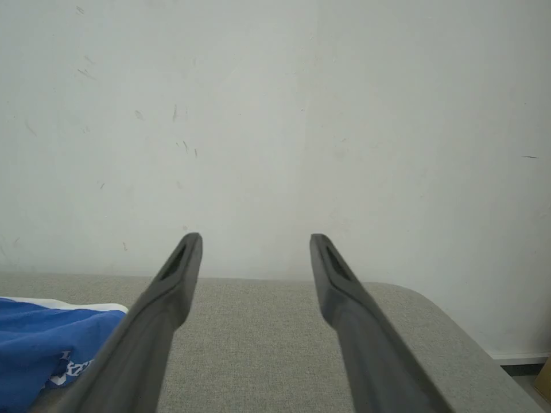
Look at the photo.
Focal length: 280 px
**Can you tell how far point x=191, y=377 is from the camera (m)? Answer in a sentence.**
Looking through the camera, point x=191, y=377 is about 0.277 metres away.

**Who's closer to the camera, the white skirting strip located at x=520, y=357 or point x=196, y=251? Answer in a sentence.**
Comparing how far the white skirting strip located at x=520, y=357 and point x=196, y=251 are from the camera, the nearer is point x=196, y=251.

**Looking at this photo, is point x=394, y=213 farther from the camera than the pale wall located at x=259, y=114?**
yep

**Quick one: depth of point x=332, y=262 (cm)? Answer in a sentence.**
Looking through the camera, point x=332, y=262 is about 9.3 centimetres away.

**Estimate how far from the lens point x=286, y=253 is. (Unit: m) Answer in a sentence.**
The z-distance from the camera to point x=286, y=253 is 0.599 metres.

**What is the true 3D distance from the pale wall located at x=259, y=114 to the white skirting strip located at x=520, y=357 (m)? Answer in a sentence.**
The direct distance between the pale wall located at x=259, y=114 and the white skirting strip located at x=520, y=357 works out to 0.898 metres.

